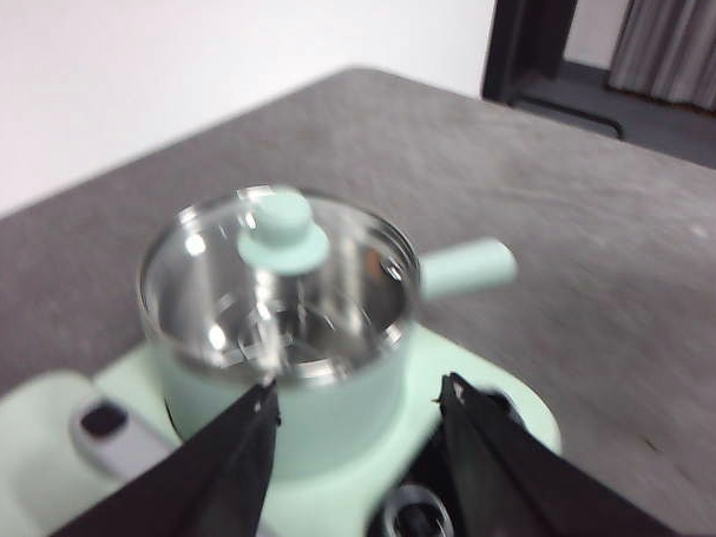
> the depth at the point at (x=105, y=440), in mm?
245 mm.
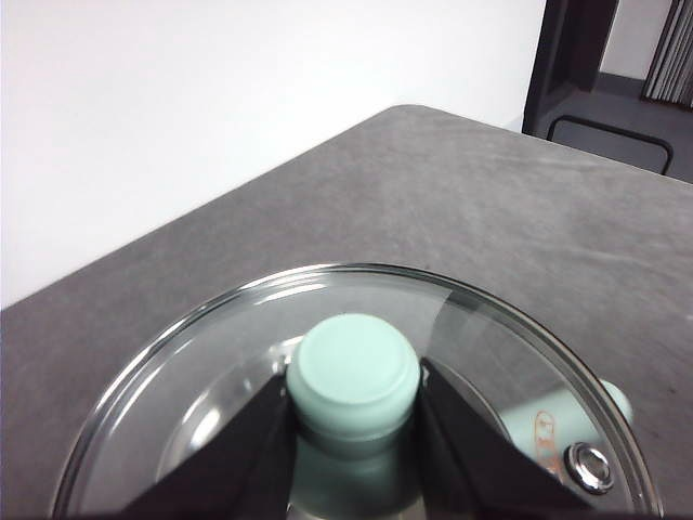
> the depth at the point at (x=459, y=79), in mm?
1011 mm.
